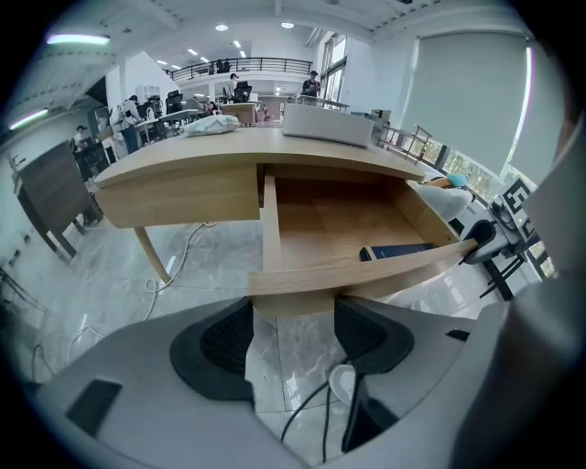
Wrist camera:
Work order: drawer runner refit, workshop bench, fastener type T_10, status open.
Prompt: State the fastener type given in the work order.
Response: T_10

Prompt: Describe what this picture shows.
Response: A fisheye view of a bright, open workspace shows a wooden desk with one drawer pulled open in front of grey robot parts, with people in the background.

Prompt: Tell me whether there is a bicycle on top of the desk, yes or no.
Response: No, there is no bicycle on top of the desk.

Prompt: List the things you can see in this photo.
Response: A wooden desk with an open drawer, a pale box, grey robot parts, cables, people, window blinds and ceiling lights are in view.

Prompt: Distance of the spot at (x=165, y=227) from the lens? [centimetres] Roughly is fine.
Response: About 65 cm.

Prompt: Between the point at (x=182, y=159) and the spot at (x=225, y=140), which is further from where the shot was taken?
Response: The spot at (x=225, y=140).

